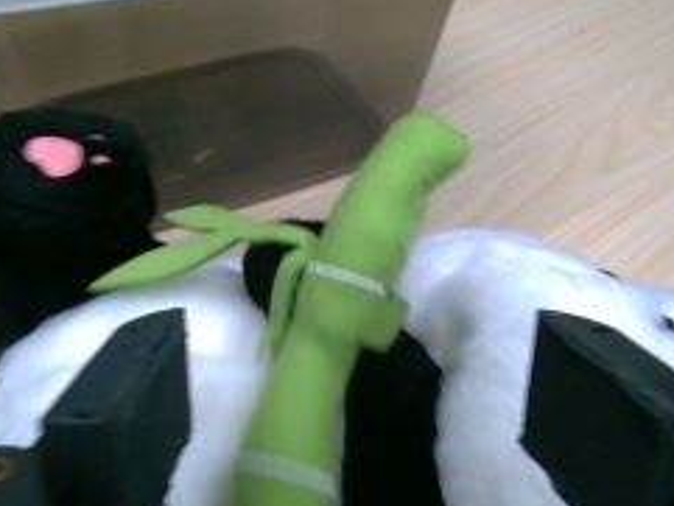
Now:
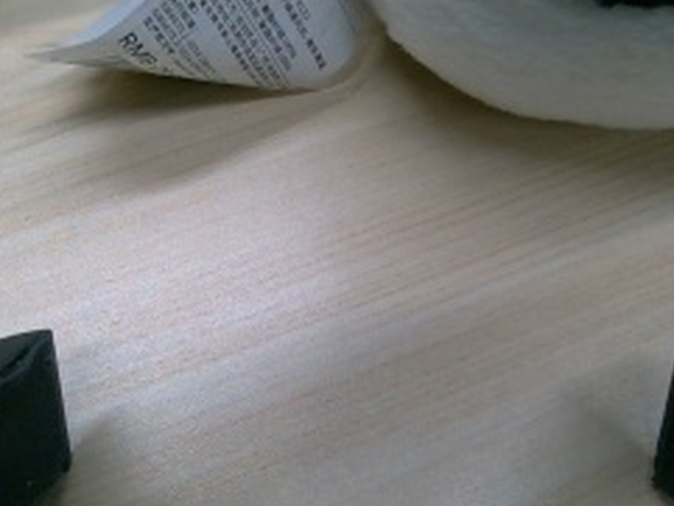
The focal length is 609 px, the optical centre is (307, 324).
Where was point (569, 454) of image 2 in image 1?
out of view
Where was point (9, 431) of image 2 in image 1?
on the gripper
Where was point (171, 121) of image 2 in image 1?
out of view
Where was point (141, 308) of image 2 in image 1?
out of view
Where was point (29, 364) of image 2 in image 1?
on the gripper
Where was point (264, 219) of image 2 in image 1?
out of view
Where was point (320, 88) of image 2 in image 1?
out of view
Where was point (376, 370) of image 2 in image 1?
out of view
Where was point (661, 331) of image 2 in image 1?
out of view
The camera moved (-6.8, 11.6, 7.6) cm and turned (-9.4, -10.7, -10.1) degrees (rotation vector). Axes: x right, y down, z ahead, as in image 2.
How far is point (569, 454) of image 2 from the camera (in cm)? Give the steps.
Same point in image 1: out of view, so can't triangulate
Estimated depth ≈ 9.7 cm
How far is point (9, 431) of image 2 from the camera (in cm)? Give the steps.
Same point in image 1: it moves with the camera, so can't triangulate
Estimated depth ≈ 7.1 cm
